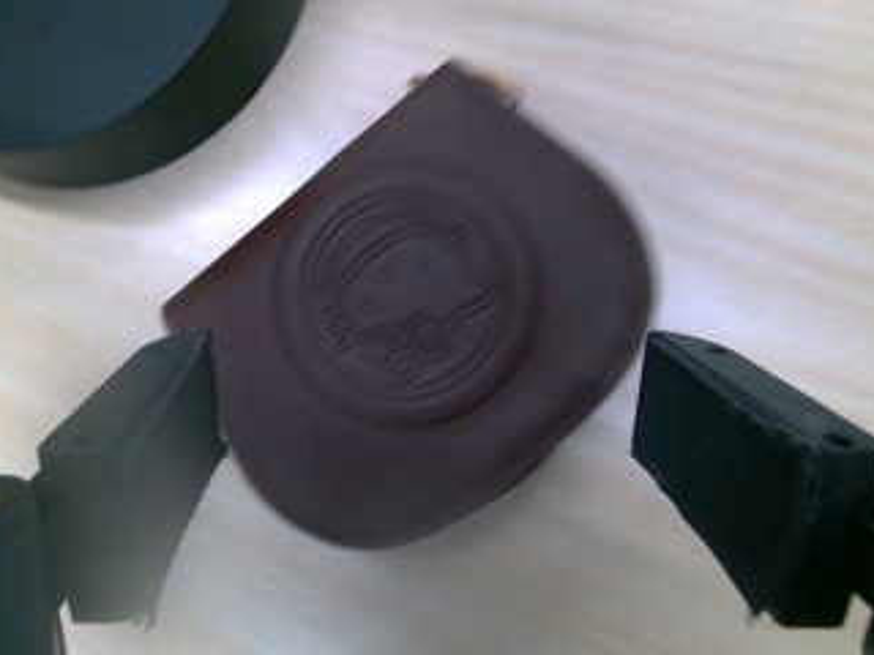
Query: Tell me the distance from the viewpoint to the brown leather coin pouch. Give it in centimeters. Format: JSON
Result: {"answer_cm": 13.6}
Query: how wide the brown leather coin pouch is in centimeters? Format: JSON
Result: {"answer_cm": 10.5}
